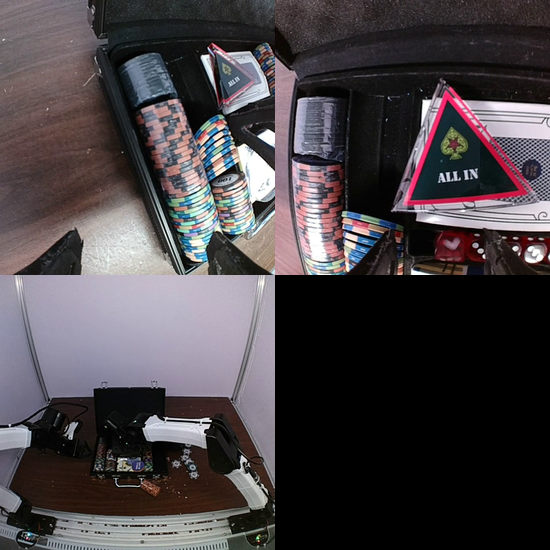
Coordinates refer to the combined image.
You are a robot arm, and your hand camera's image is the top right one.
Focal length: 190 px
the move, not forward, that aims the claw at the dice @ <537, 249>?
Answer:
right 5.6 centimetres, down 0.7 centimetres
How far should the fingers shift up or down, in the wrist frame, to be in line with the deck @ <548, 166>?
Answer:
up 4.3 centimetres
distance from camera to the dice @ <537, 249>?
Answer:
around 8.7 centimetres
